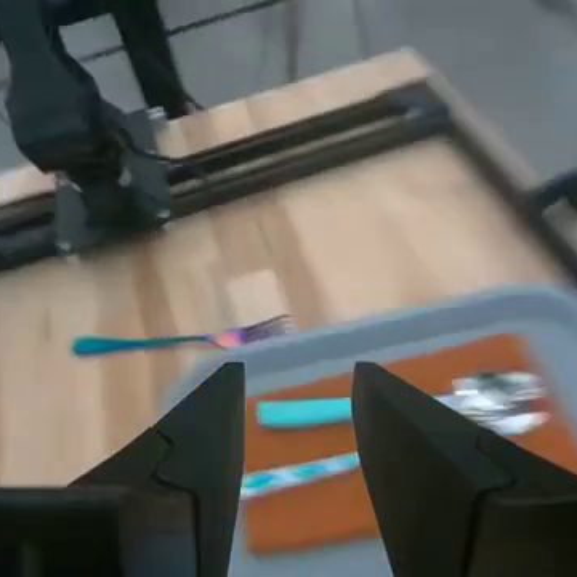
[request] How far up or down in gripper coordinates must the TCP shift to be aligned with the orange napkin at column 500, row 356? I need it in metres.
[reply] down by 0.126
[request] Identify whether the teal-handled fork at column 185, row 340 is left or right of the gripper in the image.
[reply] left
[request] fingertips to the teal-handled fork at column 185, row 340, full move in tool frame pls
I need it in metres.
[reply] left by 0.067, down by 0.146, forward by 0.317
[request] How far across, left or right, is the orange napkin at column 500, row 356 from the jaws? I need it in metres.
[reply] right by 0.178
